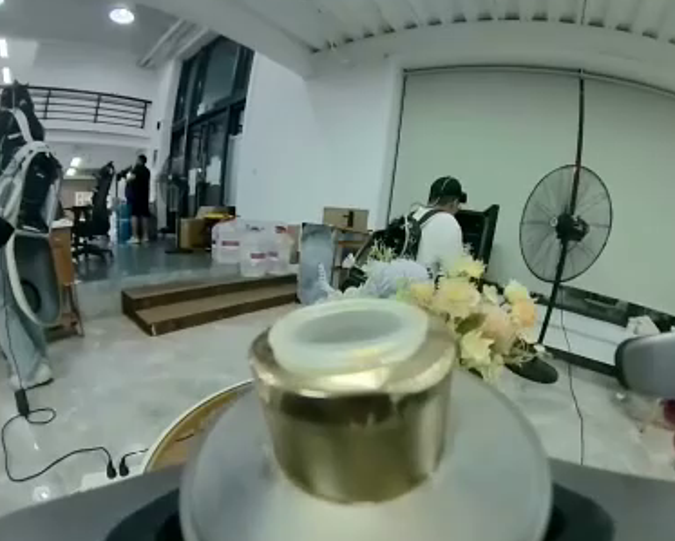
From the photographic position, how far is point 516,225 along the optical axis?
2.172 metres

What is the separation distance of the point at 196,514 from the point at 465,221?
213.9cm

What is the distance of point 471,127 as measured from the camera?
2334 millimetres

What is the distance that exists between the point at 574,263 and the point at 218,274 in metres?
2.970

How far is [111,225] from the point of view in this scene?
5996 millimetres

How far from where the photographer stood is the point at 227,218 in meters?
3.726

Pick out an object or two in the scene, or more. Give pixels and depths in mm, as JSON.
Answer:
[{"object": "shiny gold metal collar", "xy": [355, 433], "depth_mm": 55}]

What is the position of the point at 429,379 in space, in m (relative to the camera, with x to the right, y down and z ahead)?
(0.022, 0.026, 0.060)

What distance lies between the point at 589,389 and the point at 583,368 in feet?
1.464

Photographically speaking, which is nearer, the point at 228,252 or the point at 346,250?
the point at 346,250

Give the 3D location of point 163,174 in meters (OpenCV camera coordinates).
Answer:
(-3.816, -2.214, 5.523)

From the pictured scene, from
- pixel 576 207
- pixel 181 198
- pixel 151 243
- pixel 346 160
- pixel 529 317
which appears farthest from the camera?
pixel 181 198

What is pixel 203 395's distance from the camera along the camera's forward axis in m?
1.105

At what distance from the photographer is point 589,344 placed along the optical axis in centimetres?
165.2

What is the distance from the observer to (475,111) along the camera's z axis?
2299 millimetres

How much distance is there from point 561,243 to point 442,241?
973mm

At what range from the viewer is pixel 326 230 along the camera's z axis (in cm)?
244.1

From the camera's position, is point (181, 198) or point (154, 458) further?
point (181, 198)
